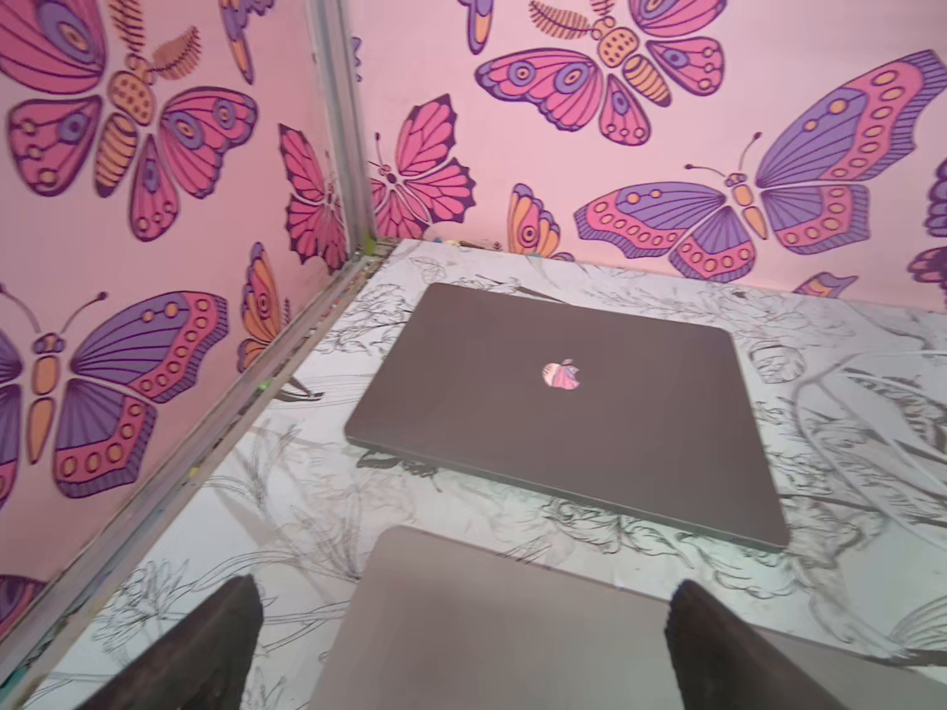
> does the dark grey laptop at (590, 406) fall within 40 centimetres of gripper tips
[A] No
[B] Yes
[B]
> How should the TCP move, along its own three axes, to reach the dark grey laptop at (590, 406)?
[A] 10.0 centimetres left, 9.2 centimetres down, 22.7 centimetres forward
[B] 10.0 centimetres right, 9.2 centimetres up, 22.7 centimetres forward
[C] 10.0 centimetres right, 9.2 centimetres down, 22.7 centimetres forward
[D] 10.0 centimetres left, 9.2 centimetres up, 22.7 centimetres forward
[C]
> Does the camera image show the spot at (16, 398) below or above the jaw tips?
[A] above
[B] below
[A]
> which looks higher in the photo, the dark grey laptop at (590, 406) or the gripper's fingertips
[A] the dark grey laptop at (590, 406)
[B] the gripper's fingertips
[A]
